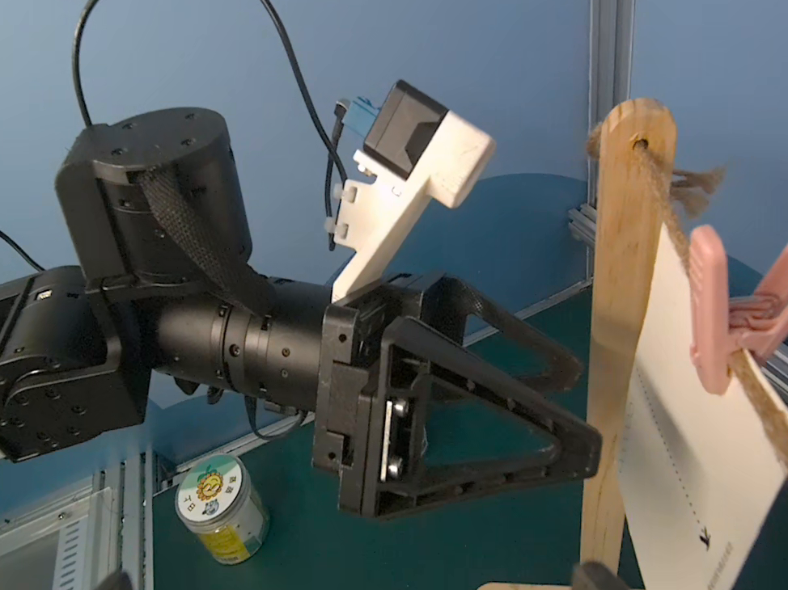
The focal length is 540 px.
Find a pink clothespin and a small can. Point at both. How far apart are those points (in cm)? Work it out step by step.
Pink clothespin: pixel (752, 323), depth ≈ 16.0 cm
Small can: pixel (223, 512), depth ≈ 57.6 cm
Difference in the image plane ≈ 31.9 cm
Depth difference = 57.6 − 16.0 = 41.6 cm
Distance = √(difference in the image plane² + depth difference²) = √(31.9² + 41.6²) = 52.4 cm
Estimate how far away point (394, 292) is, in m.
0.240
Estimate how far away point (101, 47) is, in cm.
48.8
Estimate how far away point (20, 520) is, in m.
0.717
